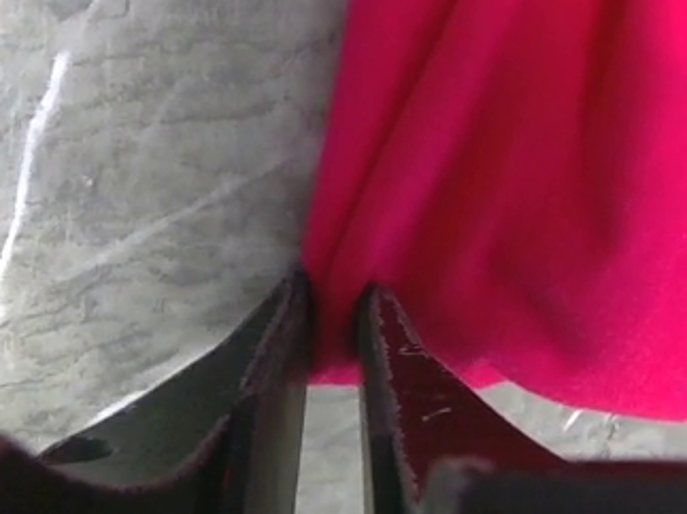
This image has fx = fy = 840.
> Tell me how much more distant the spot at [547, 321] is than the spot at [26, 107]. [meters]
0.036
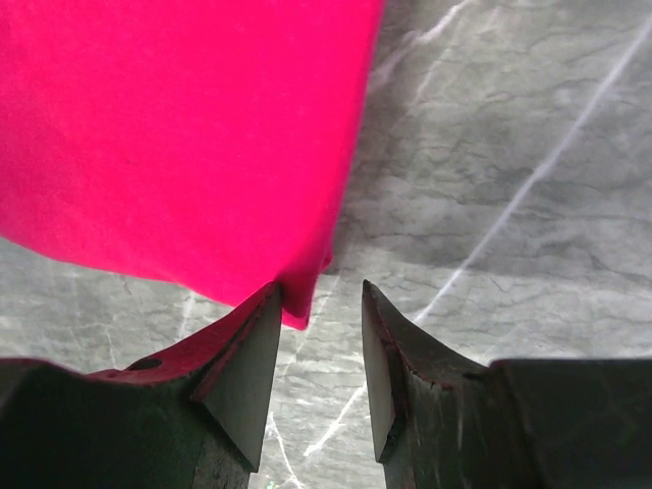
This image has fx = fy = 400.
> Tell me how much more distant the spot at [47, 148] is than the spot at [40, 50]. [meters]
0.021
